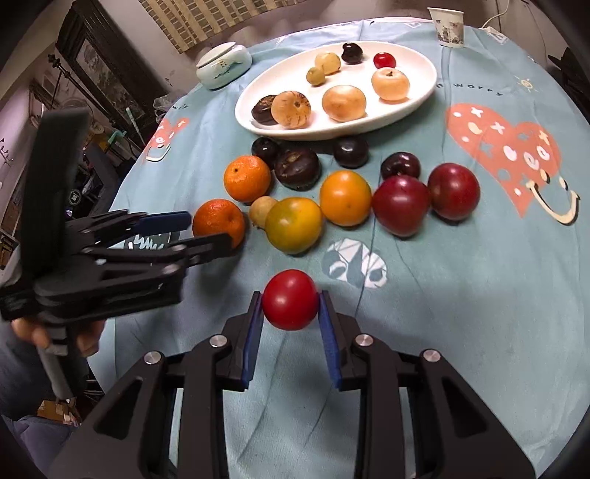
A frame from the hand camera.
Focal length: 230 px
How far is the red tomato at [290, 296] located from the small tan fruit at [291, 108], in centimetres? Digits only. -> 18.1
I'd like to know the width of the red tomato at [290, 296]. Measure in centimetres. Digits only. -> 2.9
Depth estimate for the plate at [287, 75], please. Measure in centimetres. Digits only. -> 28.8
